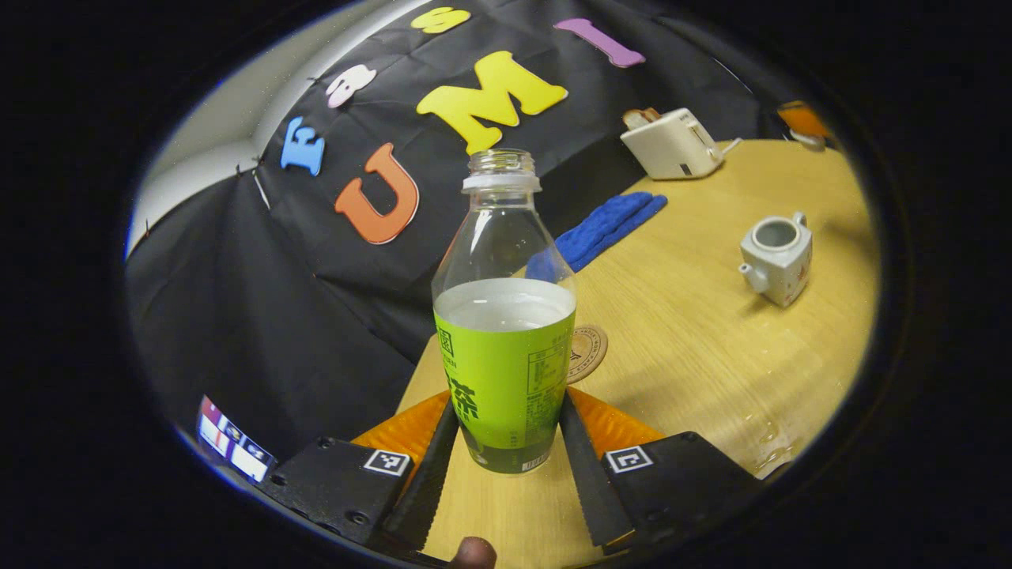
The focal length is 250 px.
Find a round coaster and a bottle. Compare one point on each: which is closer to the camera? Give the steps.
Round coaster: pixel (588, 334), depth ~ 29.0 cm
Bottle: pixel (504, 287), depth ~ 8.5 cm
Depths: 8.5 < 29.0
Closer to the camera: bottle
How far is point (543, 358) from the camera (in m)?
0.089
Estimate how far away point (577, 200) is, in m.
0.591
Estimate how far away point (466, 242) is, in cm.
9.2
